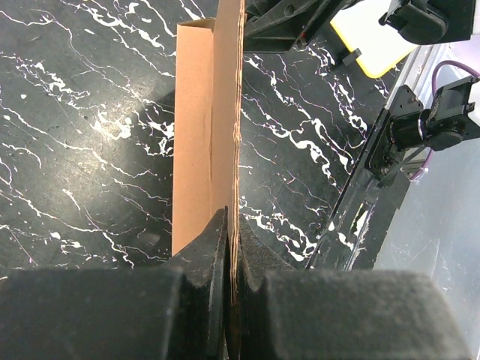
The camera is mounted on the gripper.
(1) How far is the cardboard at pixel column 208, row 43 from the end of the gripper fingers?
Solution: That's about 16.4 centimetres.
